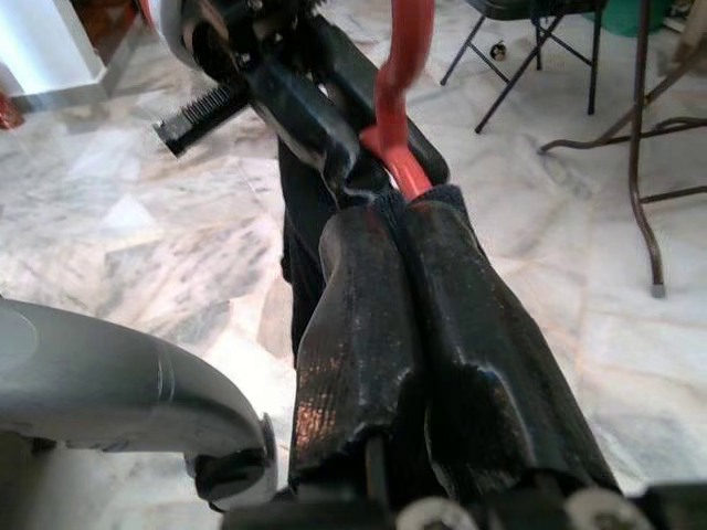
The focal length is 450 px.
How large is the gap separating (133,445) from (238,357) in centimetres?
67.8

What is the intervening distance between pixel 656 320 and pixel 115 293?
133.0cm

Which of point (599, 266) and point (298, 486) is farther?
point (599, 266)

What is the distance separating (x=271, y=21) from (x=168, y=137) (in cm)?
6.0

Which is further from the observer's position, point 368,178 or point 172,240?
point 172,240

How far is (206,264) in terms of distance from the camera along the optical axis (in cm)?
123.9

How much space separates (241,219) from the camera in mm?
1359

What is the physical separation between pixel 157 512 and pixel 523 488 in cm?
98.9

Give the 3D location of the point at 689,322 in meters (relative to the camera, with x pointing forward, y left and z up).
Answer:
(0.944, -0.726, -0.129)

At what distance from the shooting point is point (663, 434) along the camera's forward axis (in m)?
0.805

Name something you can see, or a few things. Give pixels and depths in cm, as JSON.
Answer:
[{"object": "red bar", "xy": [393, 155], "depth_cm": 10.4}]

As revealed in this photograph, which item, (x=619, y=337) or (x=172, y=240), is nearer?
(x=619, y=337)

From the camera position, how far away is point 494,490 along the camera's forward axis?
67 millimetres

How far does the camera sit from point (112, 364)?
0.317 metres

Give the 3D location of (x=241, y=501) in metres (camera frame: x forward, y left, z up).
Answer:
(0.488, 0.124, -0.265)

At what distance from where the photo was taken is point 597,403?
2.802ft

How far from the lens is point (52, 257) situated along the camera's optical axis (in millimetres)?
1314

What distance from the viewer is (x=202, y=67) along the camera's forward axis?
0.168 m
